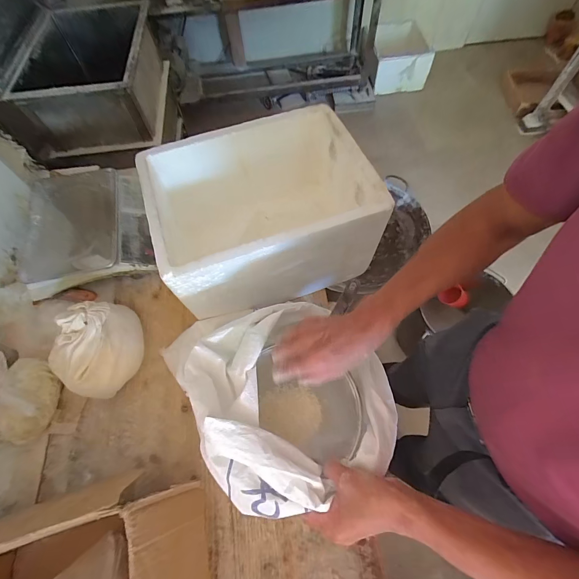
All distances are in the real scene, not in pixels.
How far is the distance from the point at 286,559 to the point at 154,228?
0.66m

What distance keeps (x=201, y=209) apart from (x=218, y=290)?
29.8cm

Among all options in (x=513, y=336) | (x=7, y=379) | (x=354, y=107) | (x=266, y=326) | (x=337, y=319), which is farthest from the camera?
(x=354, y=107)

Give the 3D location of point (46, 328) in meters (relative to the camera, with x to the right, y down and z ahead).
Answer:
(-0.622, 0.099, 0.787)

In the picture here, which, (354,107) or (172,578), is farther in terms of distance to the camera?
(354,107)

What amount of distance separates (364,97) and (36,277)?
2.60 m

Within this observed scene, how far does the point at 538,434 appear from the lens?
281 mm

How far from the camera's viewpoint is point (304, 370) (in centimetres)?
42.8

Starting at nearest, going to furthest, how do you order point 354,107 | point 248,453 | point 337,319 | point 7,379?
point 248,453
point 337,319
point 7,379
point 354,107

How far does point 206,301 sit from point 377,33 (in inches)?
90.15

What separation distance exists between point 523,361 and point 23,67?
2314 mm

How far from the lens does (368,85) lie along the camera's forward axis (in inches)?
96.00

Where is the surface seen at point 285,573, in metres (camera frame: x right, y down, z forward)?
(-0.006, 0.515, 0.558)

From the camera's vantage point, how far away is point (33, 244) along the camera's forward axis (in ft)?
2.77

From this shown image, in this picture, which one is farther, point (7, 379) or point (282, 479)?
point (7, 379)

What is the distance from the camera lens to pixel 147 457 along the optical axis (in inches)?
25.77

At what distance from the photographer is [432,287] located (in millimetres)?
419

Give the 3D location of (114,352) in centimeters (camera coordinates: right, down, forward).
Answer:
(-37.4, 13.5, 65.8)

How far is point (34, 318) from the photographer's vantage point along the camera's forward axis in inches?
32.46

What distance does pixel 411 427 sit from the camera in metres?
1.12

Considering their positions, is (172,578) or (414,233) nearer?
(172,578)

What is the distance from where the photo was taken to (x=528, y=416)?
29.2 centimetres

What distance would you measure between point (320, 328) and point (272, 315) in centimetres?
12.7
